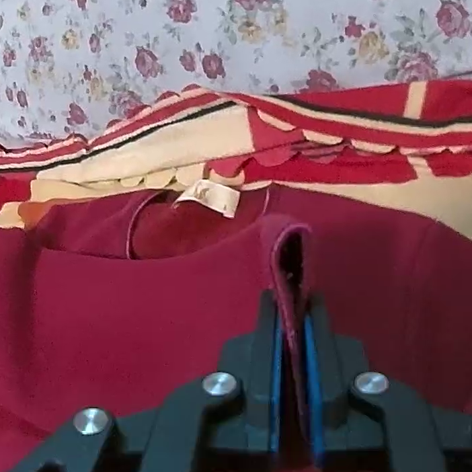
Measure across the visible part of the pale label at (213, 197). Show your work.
Real size ≈ 3.9 cm
Edge pixels: (184, 190), (238, 203)
Apparent size = √((238 − 184)² + (203 − 190)²) = 56 px
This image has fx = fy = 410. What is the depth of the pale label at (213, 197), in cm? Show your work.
Depth = focal length × real size / apparent size = 410 × 3.9 / 56 = 28.6 cm
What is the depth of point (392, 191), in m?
0.265
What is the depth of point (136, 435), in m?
0.067
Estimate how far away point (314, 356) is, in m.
0.090
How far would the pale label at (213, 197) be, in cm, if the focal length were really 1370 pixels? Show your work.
Depth = focal length × real size / apparent size = 1370 × 3.9 / 56 = 95.4 cm
